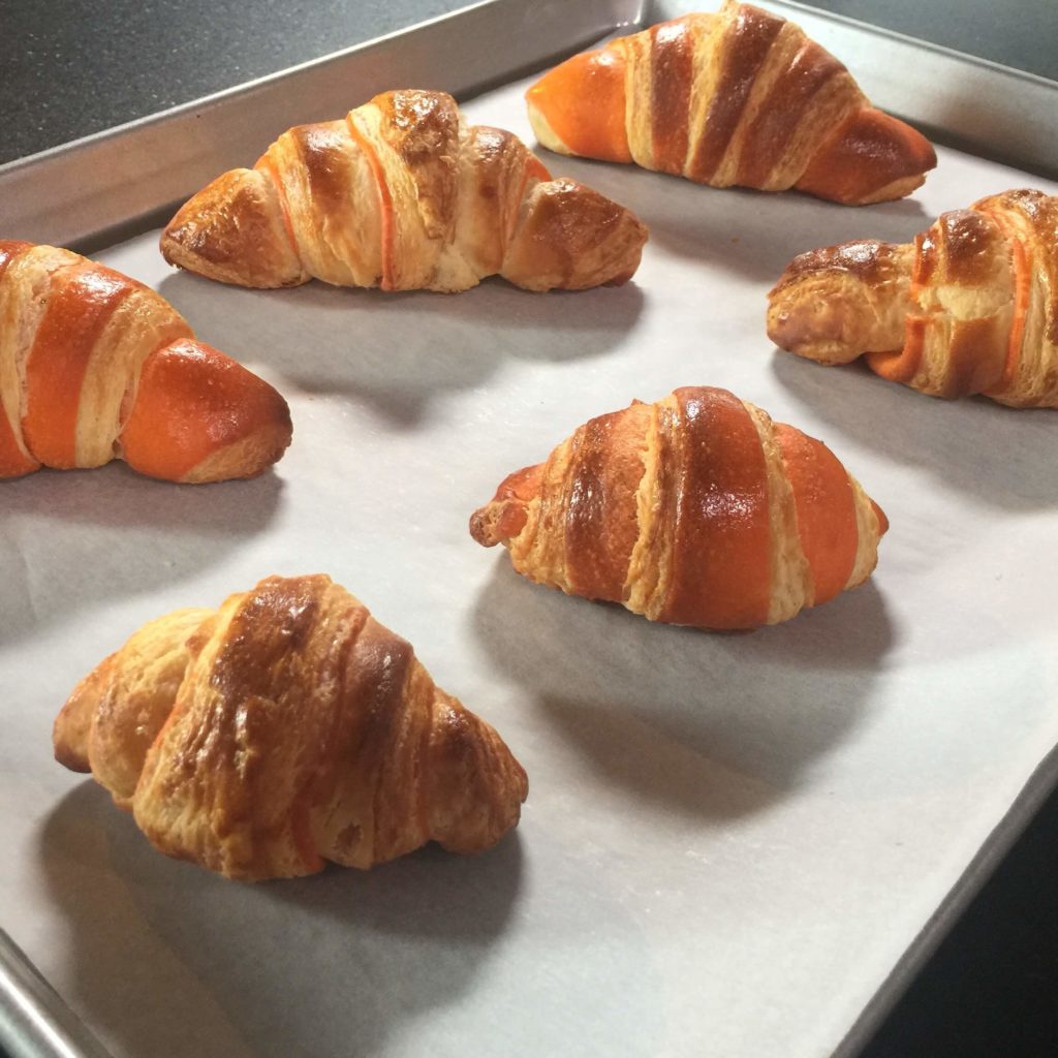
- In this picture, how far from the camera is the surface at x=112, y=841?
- 44.4 centimetres
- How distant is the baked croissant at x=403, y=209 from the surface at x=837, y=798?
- 23.5 centimetres
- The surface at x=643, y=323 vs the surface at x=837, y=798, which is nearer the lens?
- the surface at x=837, y=798
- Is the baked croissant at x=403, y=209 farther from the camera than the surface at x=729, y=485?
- yes
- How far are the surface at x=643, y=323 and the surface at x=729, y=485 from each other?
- 14.0 centimetres
